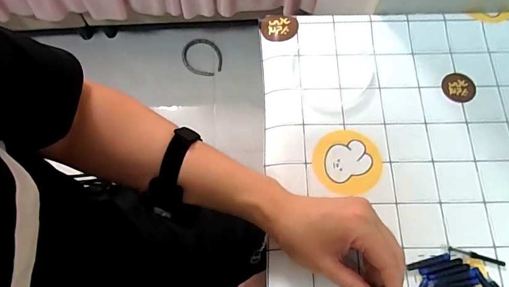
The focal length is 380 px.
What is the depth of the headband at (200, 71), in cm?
129.4
